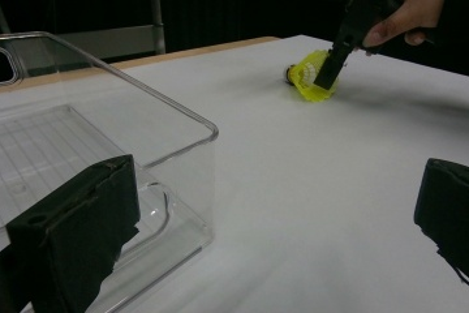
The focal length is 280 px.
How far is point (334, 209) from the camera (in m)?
0.212
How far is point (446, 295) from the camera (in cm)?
16.3
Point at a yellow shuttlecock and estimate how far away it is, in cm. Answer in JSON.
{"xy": [302, 72], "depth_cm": 37.6}
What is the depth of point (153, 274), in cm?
15.2
